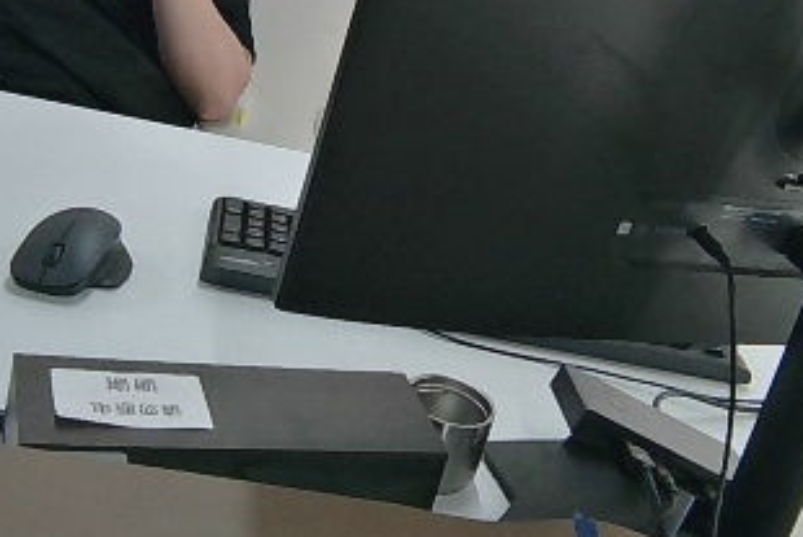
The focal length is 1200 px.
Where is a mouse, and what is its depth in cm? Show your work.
Pixel: (73, 252)
Endpoints: (14, 251), (125, 251)
Size in the image = 125 − 14 = 111 px
Real size ≈ 8.0 cm
Depth = focal length × real size ÷ size in the image = 1200 × 8.0 ÷ 111 = 86.5 cm
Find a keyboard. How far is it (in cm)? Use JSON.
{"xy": [247, 239], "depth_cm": 94.0}
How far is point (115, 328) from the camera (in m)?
0.81
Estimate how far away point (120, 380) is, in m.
0.64
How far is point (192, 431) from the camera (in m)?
0.61
